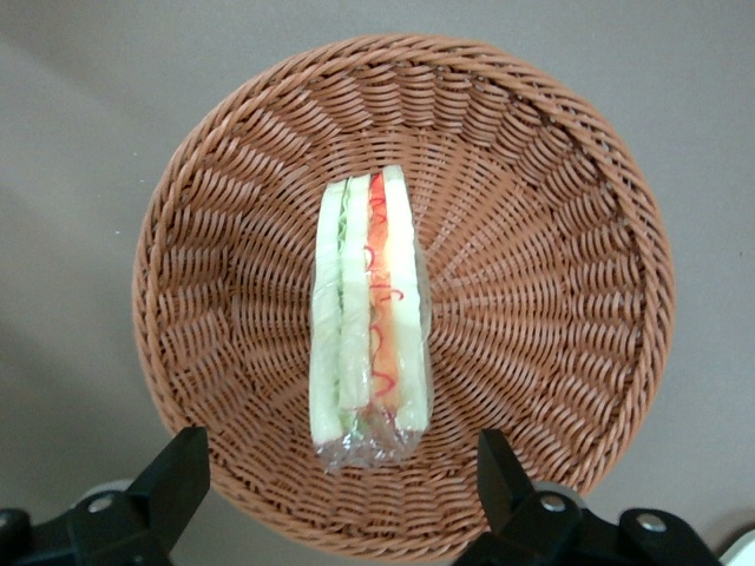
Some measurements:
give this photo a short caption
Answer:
wrapped sandwich in a woven basket
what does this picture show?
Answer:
a plastic-wrapped sandwich lies in a round brown woven basket on a grey surface, with two black gripper fingers at the bottom edge.
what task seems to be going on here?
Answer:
picking up or placing a wrapped sandwich
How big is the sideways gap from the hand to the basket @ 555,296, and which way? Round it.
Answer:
Just about 0.12 m to the right.
